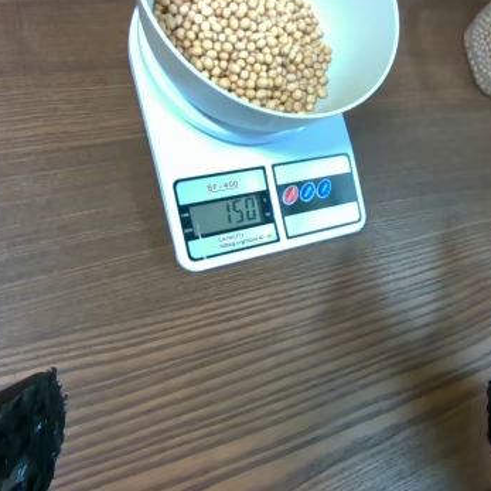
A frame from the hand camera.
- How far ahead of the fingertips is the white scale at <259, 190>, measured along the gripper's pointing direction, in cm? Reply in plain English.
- The gripper's remaining advance to be level with the white scale at <259, 190> is 23.7 cm.
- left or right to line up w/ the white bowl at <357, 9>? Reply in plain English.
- Relative to the end effector, the white bowl at <357, 9> falls on the right.
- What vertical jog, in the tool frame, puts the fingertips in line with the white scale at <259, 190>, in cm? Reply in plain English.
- In the end effector's frame, the vertical correction needed to align with the white scale at <259, 190> is 4.1 cm down.
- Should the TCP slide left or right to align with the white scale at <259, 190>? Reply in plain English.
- The white scale at <259, 190> is positioned to the gripper's left.
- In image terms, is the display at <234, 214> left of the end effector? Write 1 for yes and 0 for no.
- 1
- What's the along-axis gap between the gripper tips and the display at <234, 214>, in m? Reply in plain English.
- In the pointing direction, the distance still to close between the jaws and the display at <234, 214> is 0.222 m.
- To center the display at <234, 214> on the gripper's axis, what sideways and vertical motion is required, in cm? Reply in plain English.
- In the gripper's frame, pointing the fingers straight at the display at <234, 214> calls for a shift of 3.7 cm left and 5.3 cm down.
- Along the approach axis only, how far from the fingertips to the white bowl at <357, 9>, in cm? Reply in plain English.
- Counting only the direction the gripper points, the white bowl at <357, 9> is ahead of the jaw tips by 28.6 cm.
